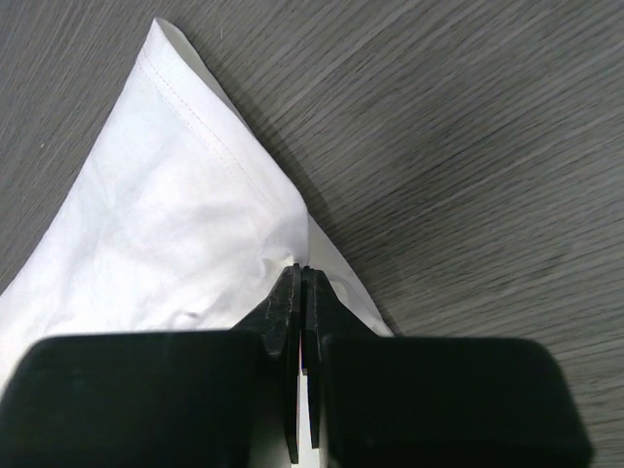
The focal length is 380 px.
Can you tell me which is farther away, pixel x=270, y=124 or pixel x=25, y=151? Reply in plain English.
Pixel x=25, y=151 is more distant.
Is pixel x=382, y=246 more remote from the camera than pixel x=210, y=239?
nope
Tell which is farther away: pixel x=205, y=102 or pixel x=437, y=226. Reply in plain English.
Pixel x=205, y=102 is the more distant one.
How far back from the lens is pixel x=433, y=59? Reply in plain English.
Estimated at 0.128 m.
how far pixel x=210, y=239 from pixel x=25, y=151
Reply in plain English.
About 0.171 m.
